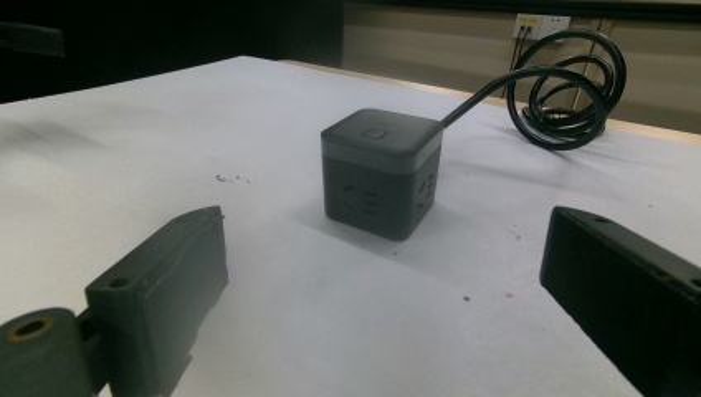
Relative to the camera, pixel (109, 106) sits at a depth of 43 cm.
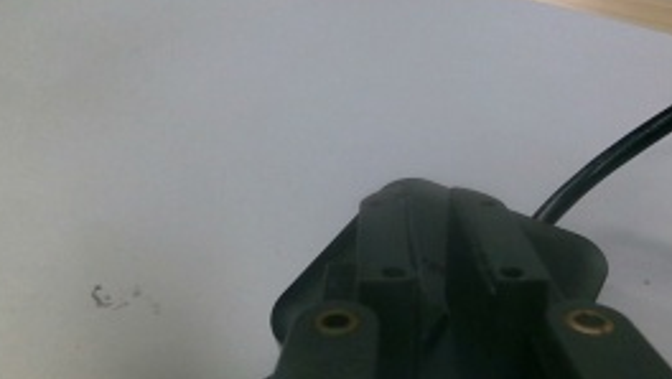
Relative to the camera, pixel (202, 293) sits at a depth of 20 cm.
